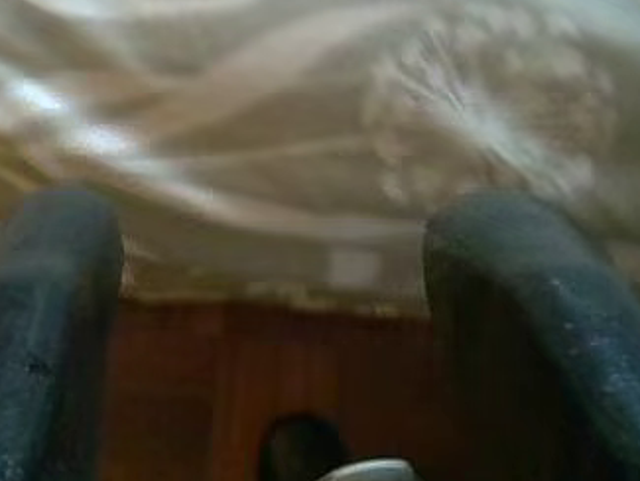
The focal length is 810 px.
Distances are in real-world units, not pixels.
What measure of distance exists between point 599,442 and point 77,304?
0.148 ft

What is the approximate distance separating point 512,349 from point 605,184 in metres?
0.247

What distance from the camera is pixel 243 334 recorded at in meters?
0.678

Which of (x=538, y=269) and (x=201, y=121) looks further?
(x=201, y=121)

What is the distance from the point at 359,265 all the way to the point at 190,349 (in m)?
0.359

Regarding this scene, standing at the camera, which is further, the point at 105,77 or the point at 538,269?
the point at 105,77

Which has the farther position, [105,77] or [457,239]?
[105,77]

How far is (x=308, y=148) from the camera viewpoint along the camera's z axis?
0.292 m

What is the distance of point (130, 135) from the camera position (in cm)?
28.4

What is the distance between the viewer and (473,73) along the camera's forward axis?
28.8cm

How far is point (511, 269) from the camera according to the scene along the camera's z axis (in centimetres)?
8.2

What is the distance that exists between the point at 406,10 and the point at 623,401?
0.235 meters

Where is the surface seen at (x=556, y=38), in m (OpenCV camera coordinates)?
(0.082, -0.072, 0.287)

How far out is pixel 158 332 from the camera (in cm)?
67.1

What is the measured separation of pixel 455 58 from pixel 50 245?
0.755 ft

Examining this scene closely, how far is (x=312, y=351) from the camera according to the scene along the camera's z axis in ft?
2.239

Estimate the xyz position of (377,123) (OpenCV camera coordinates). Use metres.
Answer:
(0.020, -0.043, 0.290)

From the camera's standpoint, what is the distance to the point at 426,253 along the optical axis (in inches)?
4.22

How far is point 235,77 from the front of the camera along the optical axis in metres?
0.280

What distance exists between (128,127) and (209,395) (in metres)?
0.422

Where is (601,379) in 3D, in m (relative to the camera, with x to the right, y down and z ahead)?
(0.022, 0.011, 0.068)
